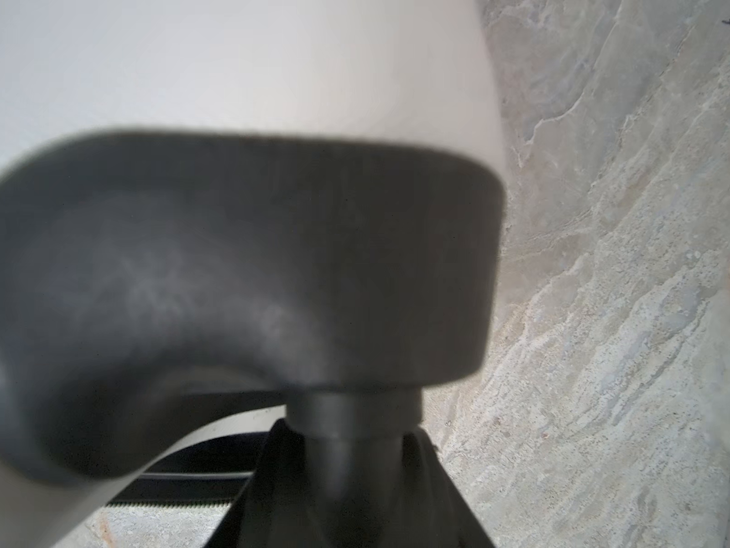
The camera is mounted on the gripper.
<question>The spot at column 613, row 110 and the spot at column 511, row 504: which of them is farther from the lens? Format: JSON</question>
<answer>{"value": "spot at column 613, row 110"}</answer>
<question>If I'm looking through this camera, how far away is the spot at column 528, row 316 in cm? Round it. Format: JSON</question>
<answer>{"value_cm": 28}</answer>
<question>what is distance between the spot at column 511, row 504 and the spot at column 528, row 316
(in cm) Round it. Format: JSON</question>
<answer>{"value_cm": 15}</answer>
<question>The spot at column 571, row 506 — depth in cm? Round it. Format: JSON</question>
<answer>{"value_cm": 27}</answer>
<question>What's the length of the vector from the spot at column 698, row 532 to the spot at column 613, row 110 in cm? Round it. Format: JSON</question>
<answer>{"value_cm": 35}</answer>
<question>Taking depth into account, what's the distance between the spot at column 504, row 386 and the spot at column 571, row 506 in cm? Round it. Format: JSON</question>
<answer>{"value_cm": 11}</answer>
<question>What's the depth to the spot at column 504, row 86 in cm? Round it. Format: JSON</question>
<answer>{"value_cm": 29}</answer>
